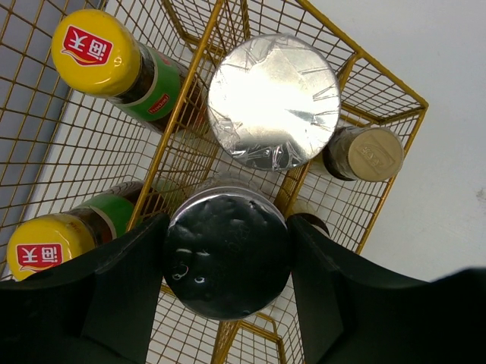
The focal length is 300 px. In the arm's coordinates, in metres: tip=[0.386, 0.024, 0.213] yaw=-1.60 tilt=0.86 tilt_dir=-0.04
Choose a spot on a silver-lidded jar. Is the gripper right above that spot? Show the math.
Silver-lidded jar: pixel (228, 254)
Spot straight below the gripper: (228, 220)
Error right in the picture ≈ 0.001 m
Error up in the picture ≈ -0.010 m
Picture right, in the arm's axes = (cos(yaw), sin(yaw)) = (cos(-1.60), sin(-1.60)) = (-0.029, -1.000)
Picture up, in the arm's axes = (-sin(yaw), cos(yaw)) = (1.000, -0.029)
Move = error right × picture right + error up × picture up = 0.001 × (-0.029, -1.000) + (-0.010) × (1.000, -0.029) = (-0.010, -0.001) m
Target = tip + move = (0.386, 0.024) + (-0.010, -0.001) = (0.376, 0.023) m
Distance to move = √((-0.010)² + (-0.001)²) = 0.010 m
Lined up (within 0.02 m)? 0.010 < 0.02, so yes
